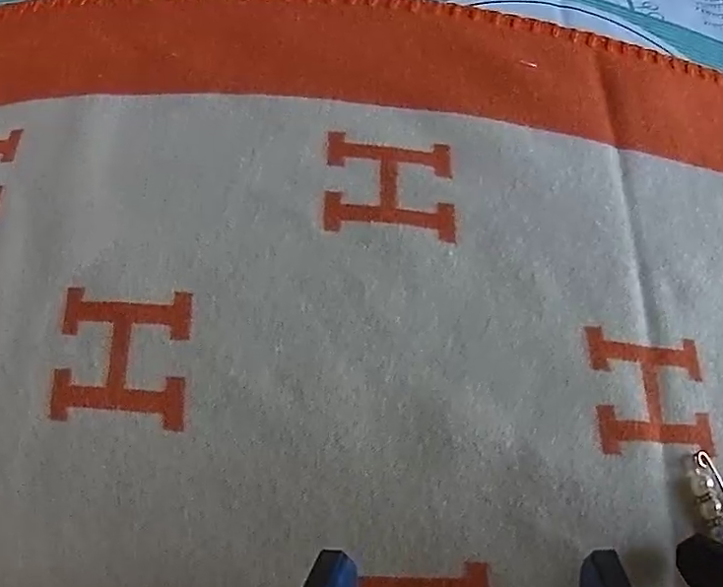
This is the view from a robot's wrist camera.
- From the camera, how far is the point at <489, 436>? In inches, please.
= 6.8
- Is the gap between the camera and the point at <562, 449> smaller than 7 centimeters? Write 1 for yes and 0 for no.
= 0
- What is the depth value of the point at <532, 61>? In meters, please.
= 0.251
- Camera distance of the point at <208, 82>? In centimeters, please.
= 23.1
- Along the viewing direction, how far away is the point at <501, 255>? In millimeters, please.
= 203
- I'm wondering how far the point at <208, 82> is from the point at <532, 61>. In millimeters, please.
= 138
